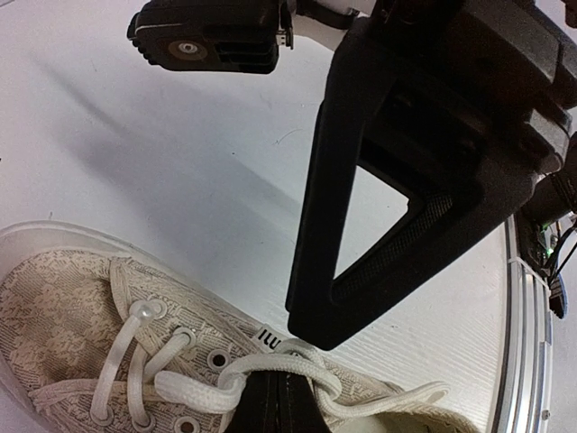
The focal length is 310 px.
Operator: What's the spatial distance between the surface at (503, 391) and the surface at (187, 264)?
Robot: about 29.5 cm
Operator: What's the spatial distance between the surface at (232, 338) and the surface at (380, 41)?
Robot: about 10.8 cm
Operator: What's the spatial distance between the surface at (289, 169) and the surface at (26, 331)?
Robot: about 20.1 cm
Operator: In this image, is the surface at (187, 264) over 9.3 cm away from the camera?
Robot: yep
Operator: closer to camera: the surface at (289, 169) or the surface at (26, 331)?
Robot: the surface at (26, 331)
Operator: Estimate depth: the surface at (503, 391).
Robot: about 19.8 cm
